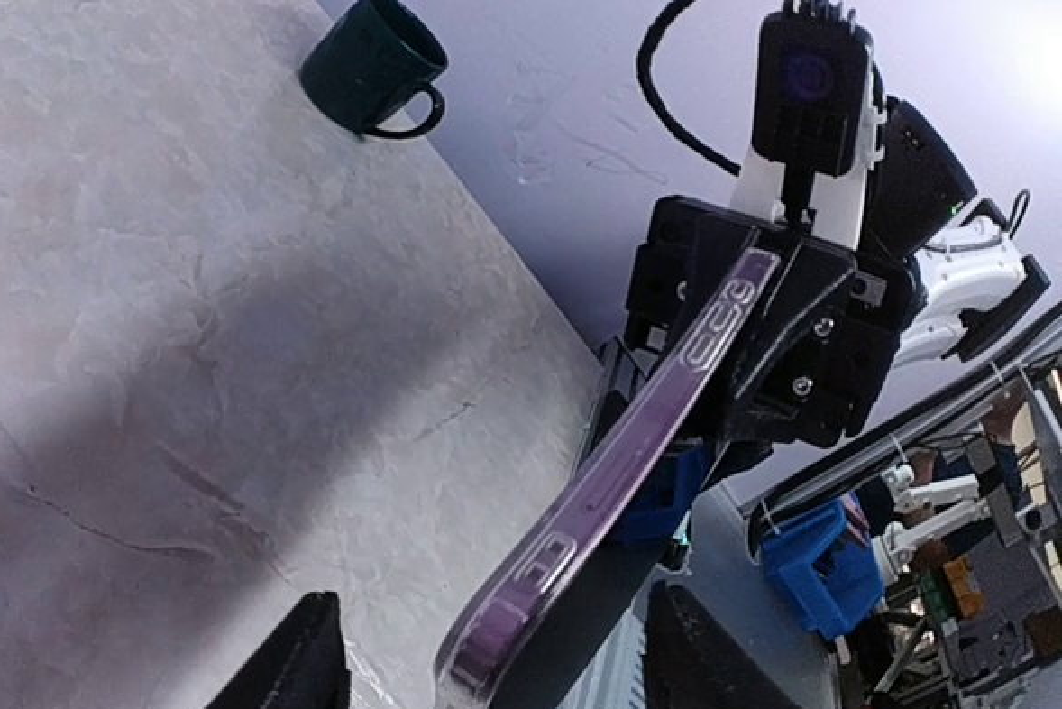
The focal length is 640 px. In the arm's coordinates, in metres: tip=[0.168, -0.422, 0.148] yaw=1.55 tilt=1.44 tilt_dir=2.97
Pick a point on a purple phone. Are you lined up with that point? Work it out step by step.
Purple phone: at (482, 644)
Going straight down, the gripper lands at: (494, 619)
Error right in the picture ≈ -0.006 m
Error up in the picture ≈ -0.007 m
Picture right, in the arm's axes = (cos(yaw), sin(yaw)) = (cos(1.55), sin(1.55)) = (0.021, 1.000)
Picture up, in the arm's axes = (-sin(yaw), cos(yaw)) = (-1.000, 0.021)
Move = error right × picture right + error up × picture up = -0.006 × (0.021, 1.000) + (-0.007) × (-1.000, 0.021) = (0.007, -0.006) m
Target = tip + move = (0.168, -0.422) + (0.007, -0.006) = (0.175, -0.428) m
Distance to move = √(0.007² + (-0.006)²) = 0.009 m
Lined up (within 0.02 m)? 0.009 < 0.02, so yes
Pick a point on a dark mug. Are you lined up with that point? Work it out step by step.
Dark mug: at (379, 58)
Going straight down, the gripper lands at: (494, 619)
Error right in the picture ≈ -0.034 m
Error up in the picture ≈ 0.409 m
Picture right, in the arm's axes = (cos(yaw), sin(yaw)) = (cos(1.55), sin(1.55)) = (0.021, 1.000)
Picture up, in the arm's axes = (-sin(yaw), cos(yaw)) = (-1.000, 0.021)
Move = error right × picture right + error up × picture up = -0.034 × (0.021, 1.000) + 0.409 × (-1.000, 0.021) = (-0.410, -0.025) m
Target = tip + move = (0.168, -0.422) + (-0.410, -0.025) = (-0.242, -0.447) m
Distance to move = √((-0.410)² + (-0.025)²) = 0.411 m
Lined up (within 0.02 m)? 0.411 ≥ 0.02, so no
